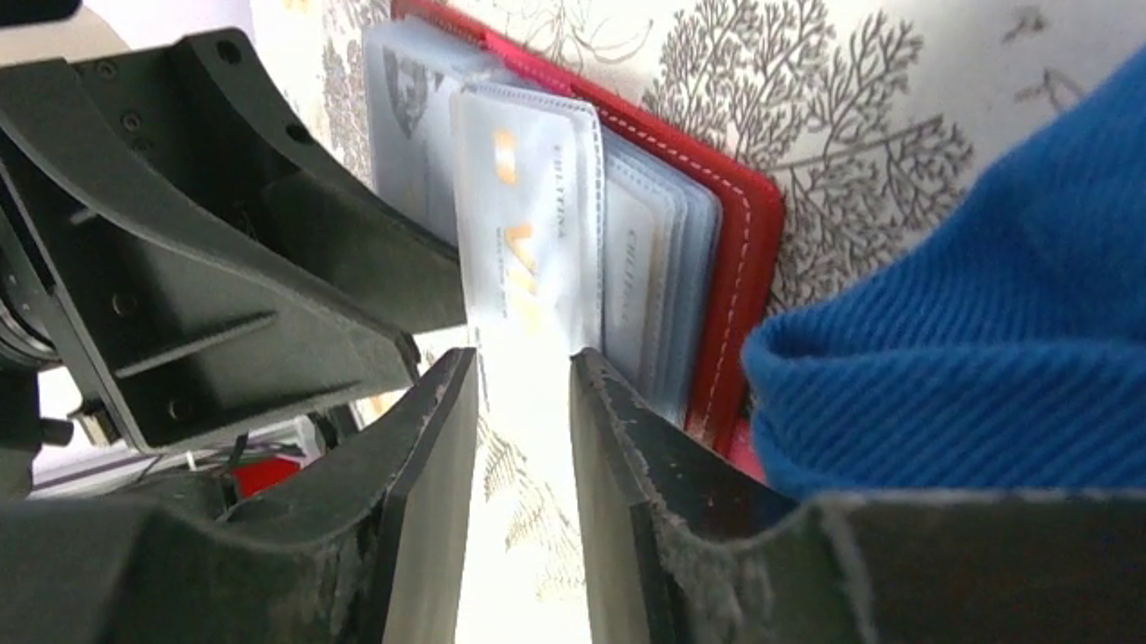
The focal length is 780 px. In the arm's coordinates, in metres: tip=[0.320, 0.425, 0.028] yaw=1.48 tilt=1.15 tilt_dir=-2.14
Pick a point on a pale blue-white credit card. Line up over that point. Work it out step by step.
Pale blue-white credit card: at (531, 229)
Going straight down, the gripper lands at: (629, 331)
Error right in the image ≈ -0.019 m
Error up in the image ≈ 0.018 m
Image right, in the arm's axes = (cos(yaw), sin(yaw)) = (cos(1.48), sin(1.48)) = (0.091, 0.996)
Image up, in the arm's axes = (-sin(yaw), cos(yaw)) = (-0.996, 0.091)
Move = error right × image right + error up × image up = -0.019 × (0.091, 0.996) + 0.018 × (-0.996, 0.091) = (-0.020, -0.017) m
Target = tip + move = (0.320, 0.425) + (-0.020, -0.017) = (0.300, 0.408) m
Distance to move = √((-0.020)² + (-0.017)²) = 0.026 m
Already lined up (within 0.02 m)? 0.026 ≥ 0.02, so no
